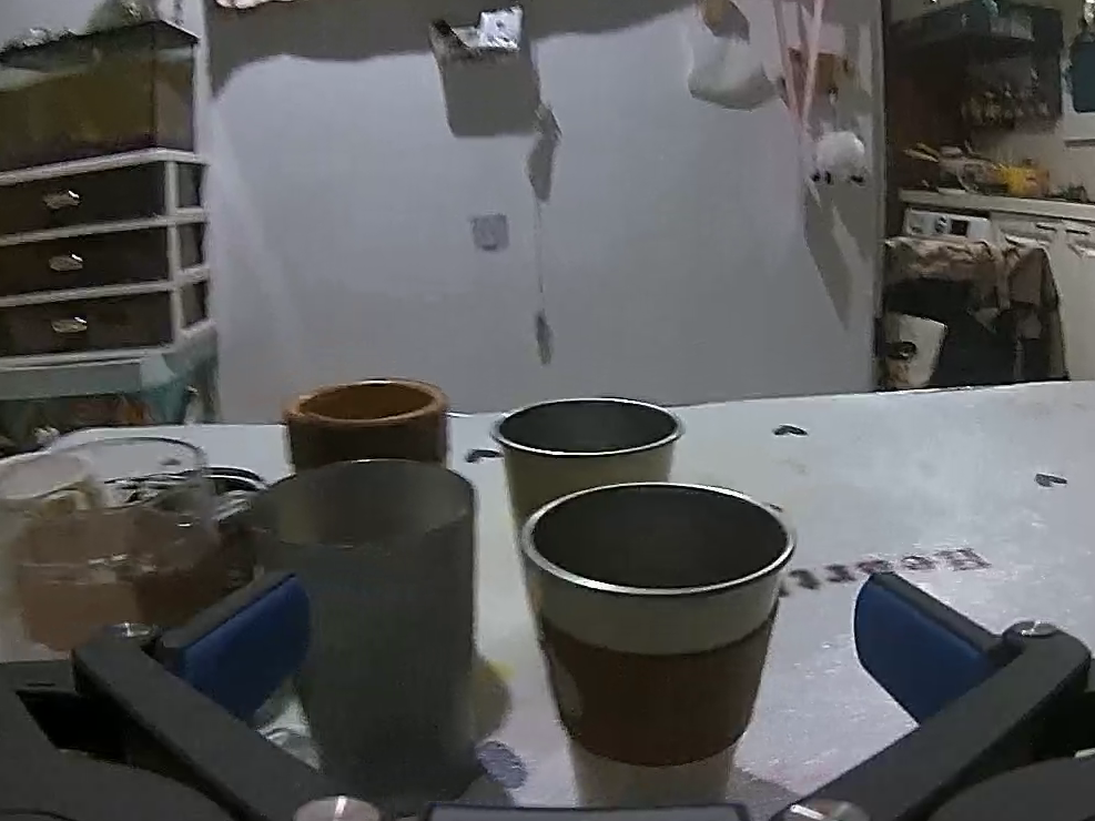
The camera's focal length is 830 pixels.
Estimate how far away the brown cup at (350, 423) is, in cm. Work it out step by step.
Actual span ≈ 6.6 cm
Edge pixels: (287, 427), (446, 418)
Span in the image = √((446 - 287)² + (427 - 418)²) = 159 px
Distance from the camera = focal length × actual span / span in the image = 830 × 6.6 / 159 = 34.5 cm
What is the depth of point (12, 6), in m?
1.096
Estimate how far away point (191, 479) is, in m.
0.241
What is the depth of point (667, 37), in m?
1.243
